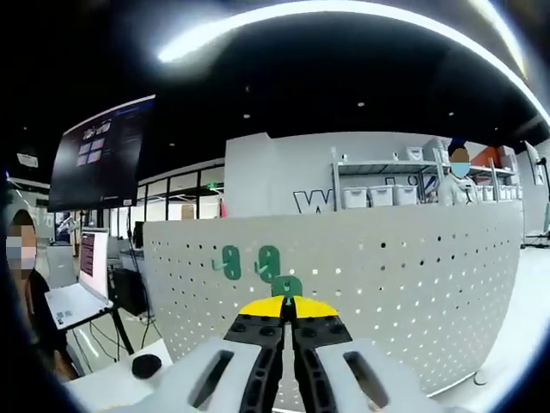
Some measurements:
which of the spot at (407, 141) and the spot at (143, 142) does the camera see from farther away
The spot at (407, 141).
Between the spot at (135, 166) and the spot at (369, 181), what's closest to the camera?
The spot at (135, 166).
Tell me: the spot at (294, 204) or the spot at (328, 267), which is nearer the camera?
The spot at (328, 267).
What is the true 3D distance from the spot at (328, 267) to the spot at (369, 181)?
2.71 metres.
